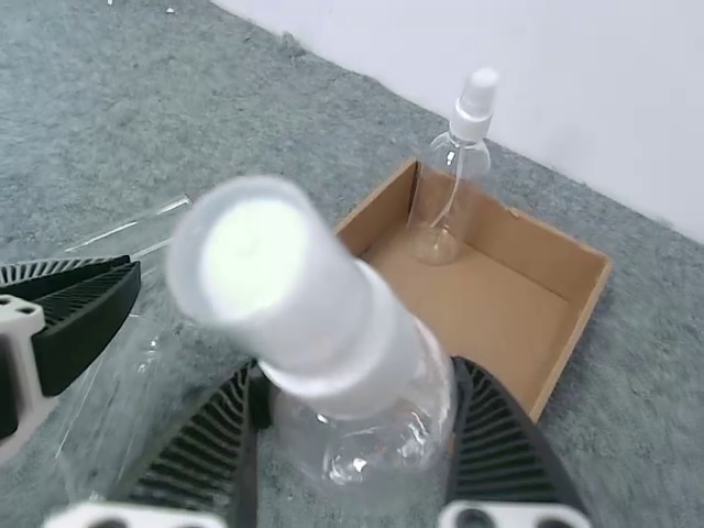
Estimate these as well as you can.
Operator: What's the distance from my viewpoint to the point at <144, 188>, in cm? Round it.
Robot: 40 centimetres
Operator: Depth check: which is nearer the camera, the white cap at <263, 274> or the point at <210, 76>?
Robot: the white cap at <263, 274>
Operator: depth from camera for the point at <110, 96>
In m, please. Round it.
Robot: 0.47 metres
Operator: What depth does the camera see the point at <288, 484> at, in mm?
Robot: 269 millimetres
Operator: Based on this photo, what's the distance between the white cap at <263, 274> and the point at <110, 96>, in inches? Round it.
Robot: 19 inches
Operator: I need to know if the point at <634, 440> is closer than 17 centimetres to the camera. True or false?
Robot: false
